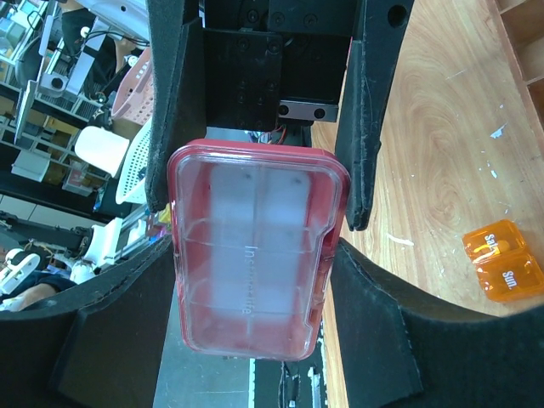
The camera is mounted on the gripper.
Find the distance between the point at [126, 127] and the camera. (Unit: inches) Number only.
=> 158.9
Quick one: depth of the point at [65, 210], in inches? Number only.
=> 164.4
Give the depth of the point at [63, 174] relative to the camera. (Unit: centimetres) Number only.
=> 441.6
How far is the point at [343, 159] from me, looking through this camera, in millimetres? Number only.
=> 132
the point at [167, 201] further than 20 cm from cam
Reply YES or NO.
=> NO
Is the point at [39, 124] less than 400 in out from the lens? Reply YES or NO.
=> YES
